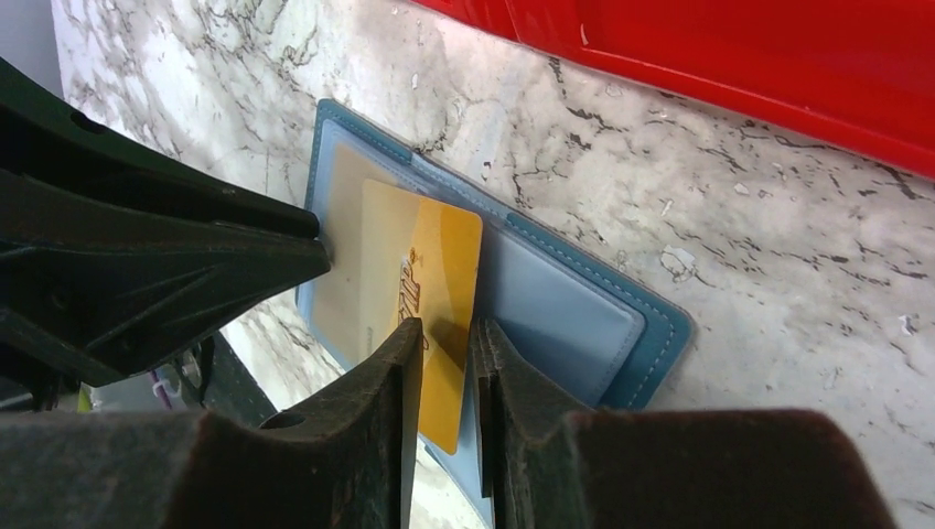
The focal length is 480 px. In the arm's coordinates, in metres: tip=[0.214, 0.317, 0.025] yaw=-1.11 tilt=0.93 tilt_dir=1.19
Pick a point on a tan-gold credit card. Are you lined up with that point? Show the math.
Tan-gold credit card: at (420, 234)
Where the gripper would land if lowered straight down: (454, 324)
Offset right in the picture ≈ -0.015 m
Offset up in the picture ≈ 0.028 m
Picture right, in the arm's axes = (cos(yaw), sin(yaw)) = (cos(-1.11), sin(-1.11)) = (0.445, -0.896)
Picture up, in the arm's axes = (-sin(yaw), cos(yaw)) = (0.896, 0.445)
Move = offset right × picture right + offset up × picture up = -0.015 × (0.445, -0.896) + 0.028 × (0.896, 0.445) = (0.018, 0.026) m
Target = tip + move = (0.214, 0.317) + (0.018, 0.026) = (0.232, 0.343) m
Length of the move = √(0.018² + 0.026²) = 0.032 m
Lined up (within 0.02 m)? 0.032 ≥ 0.02, so no
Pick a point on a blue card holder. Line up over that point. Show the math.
Blue card holder: at (602, 335)
Where the gripper would land if lowered straight down: (454, 324)
Offset right in the picture ≈ 0.046 m
Offset up in the picture ≈ 0.006 m (measured in the arm's xy plane; from this camera angle, the point appears below the landing spot)
Picture right, in the arm's axes = (cos(yaw), sin(yaw)) = (cos(-1.11), sin(-1.11)) = (0.445, -0.896)
Picture up, in the arm's axes = (-sin(yaw), cos(yaw)) = (0.896, 0.445)
Move = offset right × picture right + offset up × picture up = 0.046 × (0.445, -0.896) + 0.006 × (0.896, 0.445) = (0.026, -0.039) m
Target = tip + move = (0.214, 0.317) + (0.026, -0.039) = (0.240, 0.278) m
Length of the move = √(0.026² + (-0.039)²) = 0.047 m
Already lined up (within 0.02 m)? 0.047 ≥ 0.02, so no
